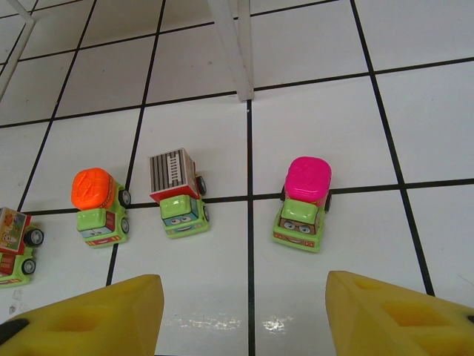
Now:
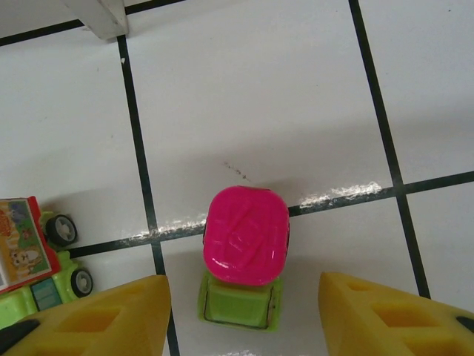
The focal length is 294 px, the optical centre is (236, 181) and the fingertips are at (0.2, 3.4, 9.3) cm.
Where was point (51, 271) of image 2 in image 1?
[197, 196]
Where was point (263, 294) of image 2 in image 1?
[314, 204]
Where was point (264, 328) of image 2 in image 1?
[313, 228]
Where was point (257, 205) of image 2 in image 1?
[316, 163]
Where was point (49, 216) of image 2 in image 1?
[197, 175]
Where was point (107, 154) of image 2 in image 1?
[230, 154]
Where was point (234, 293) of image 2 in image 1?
[298, 203]
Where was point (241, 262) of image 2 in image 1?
[305, 184]
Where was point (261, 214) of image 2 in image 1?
[317, 166]
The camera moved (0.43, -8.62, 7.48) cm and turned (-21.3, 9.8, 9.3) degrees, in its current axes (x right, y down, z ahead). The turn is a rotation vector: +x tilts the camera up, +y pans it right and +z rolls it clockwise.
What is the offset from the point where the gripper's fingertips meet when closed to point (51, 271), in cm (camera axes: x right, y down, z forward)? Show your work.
In image 1: (197, 196)
Lens distortion: small
Without the rotation = (197, 196) rotated by (21.3, -9.8, -9.3) degrees = (134, 93)
Disparity in y = 93 − 271 = -178 px
Pixels from centre = 93 − 181 = -88 px
Depth = (focal length × move down − pixels from centre × move ahead) ÷ disparity = (294 × (-8.62) − (-88) × 7.48) ÷ (-178) = (-2534.28 − (-658.24)) ÷ (-178) = -1876.04 ÷ (-178) = 10.5 cm
Right of the camera = (x − centre x) × depth ÷ focal length = (51 − 236) × 10.5 ÷ 294 = -6.6 cm
Down from the camera = (y − centre y) × depth ÷ focal length = (271 − 181) × 10.5 ÷ 294 = 3.2 cm
From the fingertips = (right, down, depth) − fingertips = (-6.6, 3.2, 10.5) − (0.2, 3.4, 9.3) = (-6.8, -0.2, 1.2) cm
Between the fingers? no
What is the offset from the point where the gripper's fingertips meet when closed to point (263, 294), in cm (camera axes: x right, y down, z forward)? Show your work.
In image 1: (314, 204)
Lens distortion: small
Without the rotation = (314, 204) rotated by (21.3, -9.8, -9.3) degrees = (258, 84)
Disparity in y = 84 − 294 = -210 px
Pixels from centre = 84 − 181 = -97 px
Depth = (focal length × move down − pixels from centre × move ahead) ÷ disparity = (294 × (-8.62) − (-97) × 7.48) ÷ (-210) = (-2534.28 − (-725.56)) ÷ (-210) = -1808.72 ÷ (-210) = 8.6 cm
Right of the camera = (x − centre x) × depth ÷ focal length = (263 − 236) × 8.6 ÷ 294 = 0.8 cm
Down from the camera = (y − centre y) × depth ÷ focal length = (294 − 181) × 8.6 ÷ 294 = 3.3 cm
From the fingertips = (right, down, depth) − fingertips = (0.8, 3.3, 8.6) − (0.2, 3.4, 9.3) = (0.6, -0.1, -0.7) cm
Between the fingers? yes
